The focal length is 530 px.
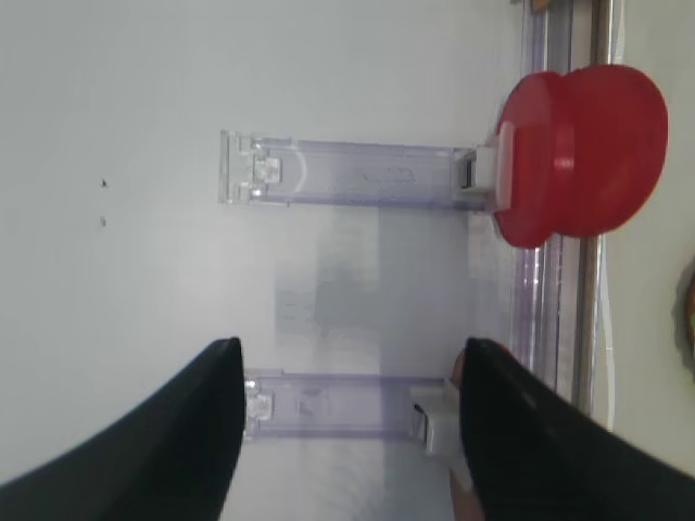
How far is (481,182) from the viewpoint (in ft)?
0.843

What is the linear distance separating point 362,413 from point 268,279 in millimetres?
90

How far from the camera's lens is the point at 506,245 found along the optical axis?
0.302 metres

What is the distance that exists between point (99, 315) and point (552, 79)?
0.829 feet

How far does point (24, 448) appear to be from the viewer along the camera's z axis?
284 mm

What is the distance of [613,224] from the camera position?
0.775 feet

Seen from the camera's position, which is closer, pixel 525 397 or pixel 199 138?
pixel 525 397

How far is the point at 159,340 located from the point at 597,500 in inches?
10.34

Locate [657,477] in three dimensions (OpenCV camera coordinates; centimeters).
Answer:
(3.9, 3.0, 6.7)

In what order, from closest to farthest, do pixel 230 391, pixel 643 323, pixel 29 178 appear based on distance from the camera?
1. pixel 230 391
2. pixel 29 178
3. pixel 643 323

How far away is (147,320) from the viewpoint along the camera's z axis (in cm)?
28.7

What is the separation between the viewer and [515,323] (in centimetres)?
30.3

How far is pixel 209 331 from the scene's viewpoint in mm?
290

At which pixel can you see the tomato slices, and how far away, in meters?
[581,152], 0.242 meters

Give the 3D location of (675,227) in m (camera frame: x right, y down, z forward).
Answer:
(0.185, -0.006, 0.303)

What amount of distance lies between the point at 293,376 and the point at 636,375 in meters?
0.194

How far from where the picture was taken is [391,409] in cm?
29.6

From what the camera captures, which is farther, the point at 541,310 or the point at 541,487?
the point at 541,310
